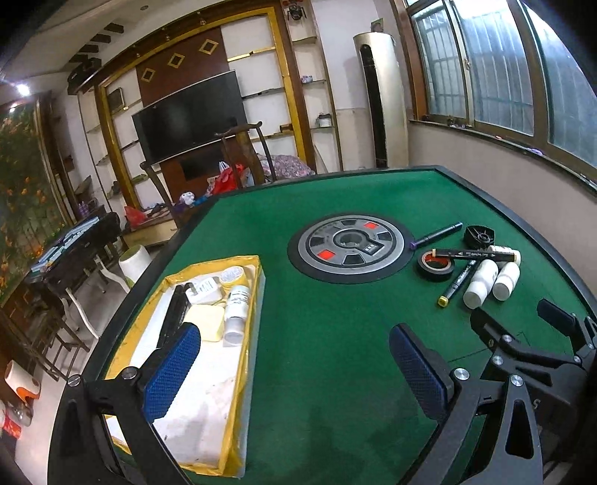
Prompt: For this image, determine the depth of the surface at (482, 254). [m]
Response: 0.251 m

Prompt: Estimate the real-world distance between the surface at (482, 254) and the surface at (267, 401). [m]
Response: 0.341 m

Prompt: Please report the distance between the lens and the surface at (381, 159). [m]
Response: 1.827 m

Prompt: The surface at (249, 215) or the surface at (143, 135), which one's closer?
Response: the surface at (249, 215)

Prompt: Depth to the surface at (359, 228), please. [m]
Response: 0.432 m

